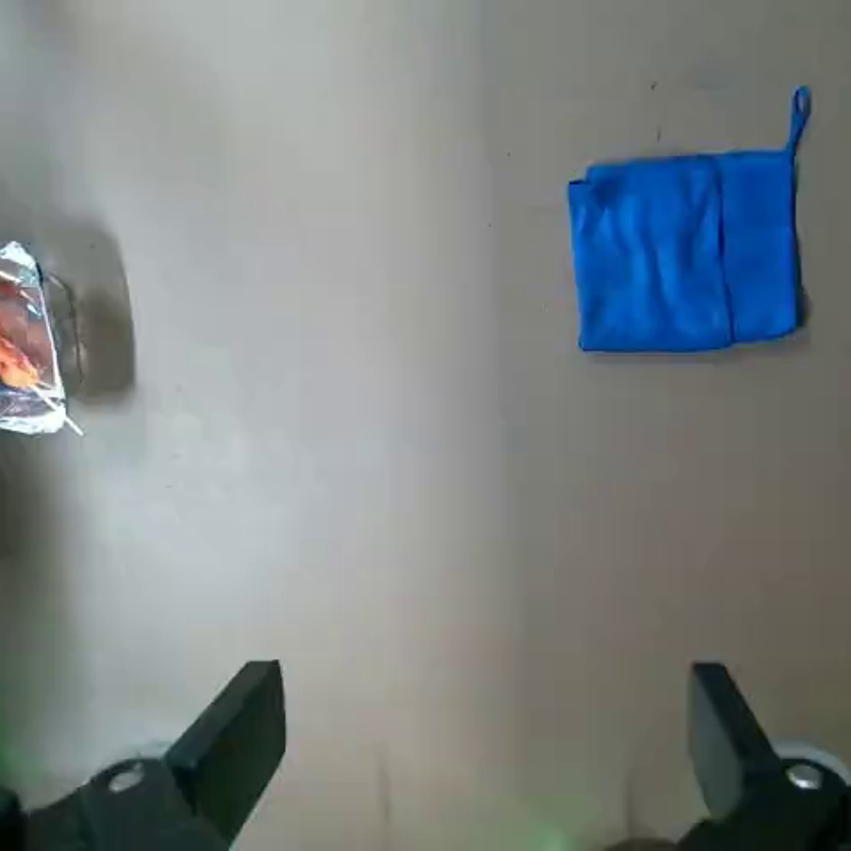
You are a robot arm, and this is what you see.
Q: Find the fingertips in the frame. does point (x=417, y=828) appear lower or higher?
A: lower
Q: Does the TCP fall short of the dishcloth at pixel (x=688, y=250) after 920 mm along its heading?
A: no
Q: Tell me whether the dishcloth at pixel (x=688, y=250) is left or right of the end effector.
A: right
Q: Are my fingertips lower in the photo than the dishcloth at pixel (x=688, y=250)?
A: yes
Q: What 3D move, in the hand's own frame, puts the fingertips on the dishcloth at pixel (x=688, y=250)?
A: right by 131 mm, up by 148 mm, forward by 396 mm
